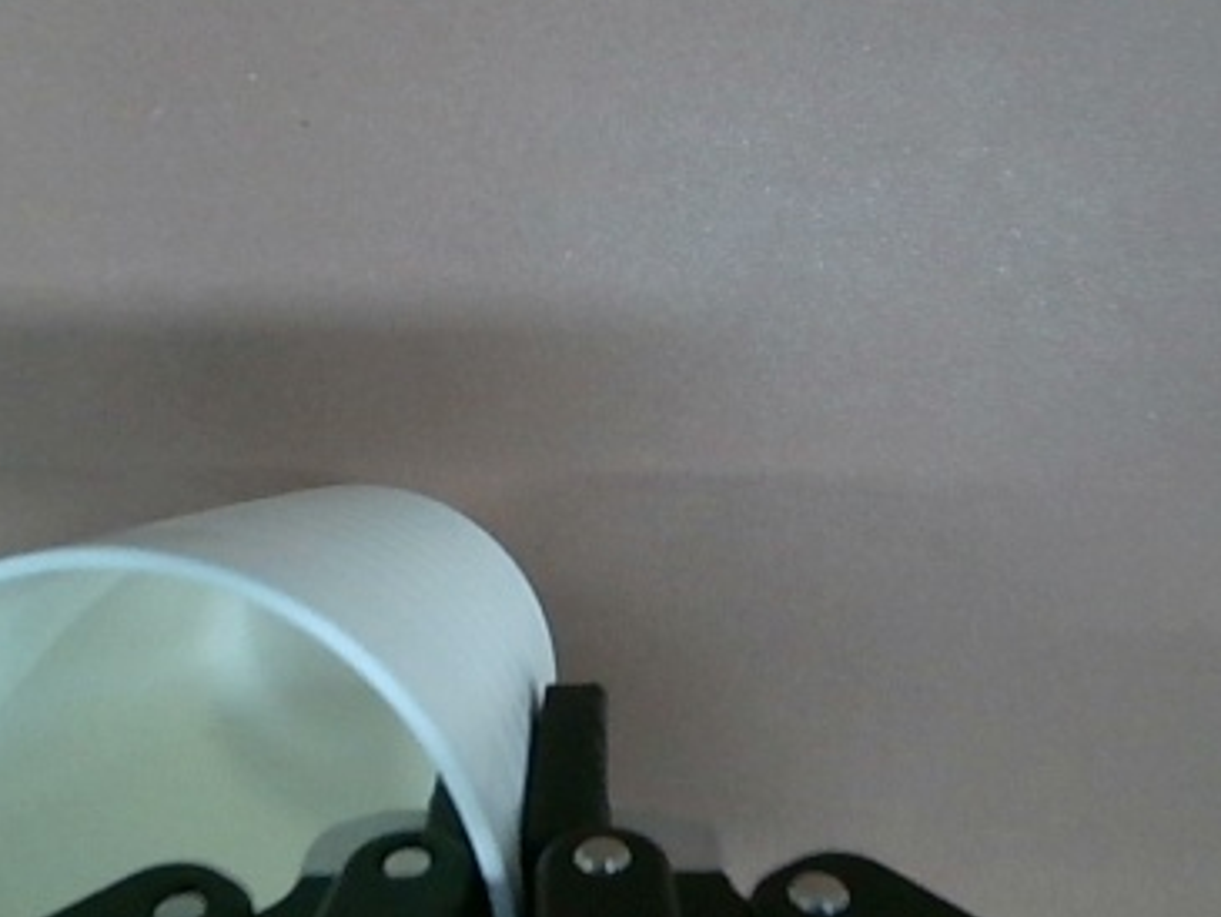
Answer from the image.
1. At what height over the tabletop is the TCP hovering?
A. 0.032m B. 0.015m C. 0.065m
C
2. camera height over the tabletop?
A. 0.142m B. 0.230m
B
